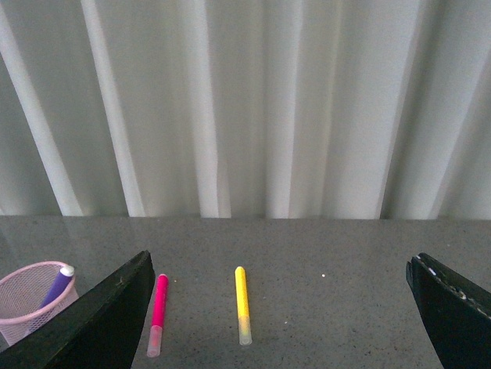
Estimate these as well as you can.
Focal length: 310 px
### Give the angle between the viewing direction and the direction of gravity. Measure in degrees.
63

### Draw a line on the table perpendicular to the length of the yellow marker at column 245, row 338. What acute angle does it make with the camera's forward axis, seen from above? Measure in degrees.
86

